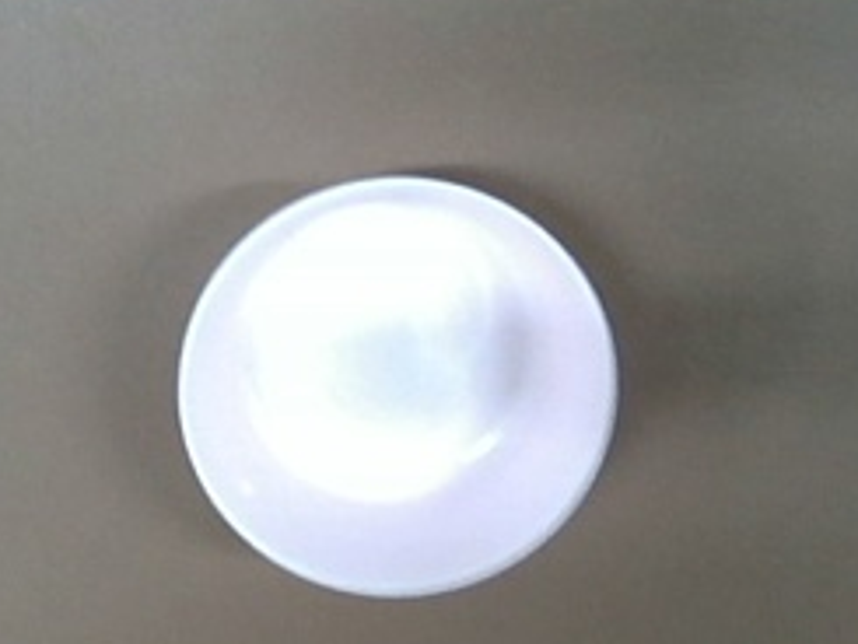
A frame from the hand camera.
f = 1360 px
Width across the white bowl, please. In cm, please. Leave out the unit.
12.0
